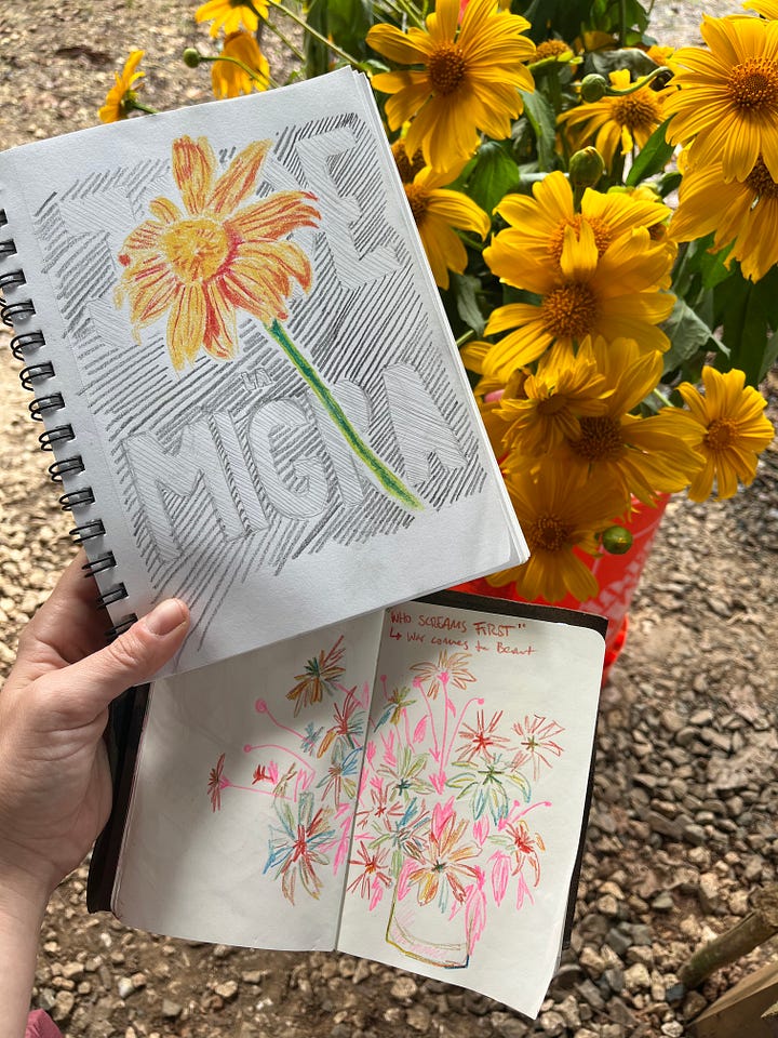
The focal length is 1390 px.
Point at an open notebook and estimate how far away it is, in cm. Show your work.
Position in the image: (371, 792)
Edges: (103, 843), (591, 753)
Size in the image = sqrt((591 - 103)**2 + (843 - 753)**2) = 496 px
True size ~ 21.5 cm
Distance from the camera = focal length * true size / size in the image = 1390 * 21.5 / 496 = 60.3 cm
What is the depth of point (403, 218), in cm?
57.3
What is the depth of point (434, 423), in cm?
57.0
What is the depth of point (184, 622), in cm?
54.1
